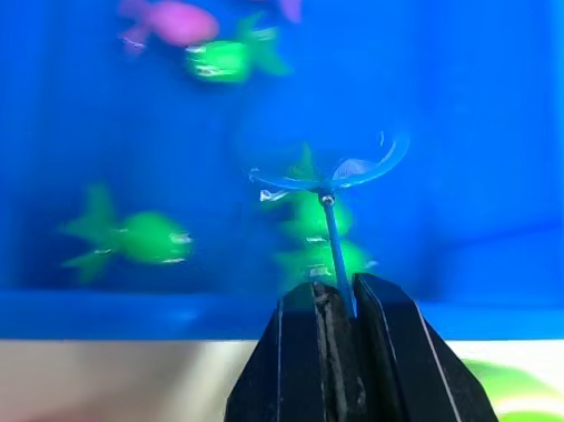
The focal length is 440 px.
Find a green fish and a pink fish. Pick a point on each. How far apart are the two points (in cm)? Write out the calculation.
Green fish: at (219, 61), depth ≈ 18.4 cm
Pink fish: at (182, 24), depth ≈ 17.9 cm
Gap in the image plane ≈ 1.9 cm
Depth gap = 18.4 − 17.9 = 0.5 cm
Total distance = √(gap in the image plane² + depth gap²) = √(1.9² + 0.5²) = 2.0 cm
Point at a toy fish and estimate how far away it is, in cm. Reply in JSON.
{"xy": [148, 238], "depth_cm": 16.4}
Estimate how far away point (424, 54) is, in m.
0.223
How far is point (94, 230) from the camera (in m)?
0.162
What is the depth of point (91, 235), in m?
0.162
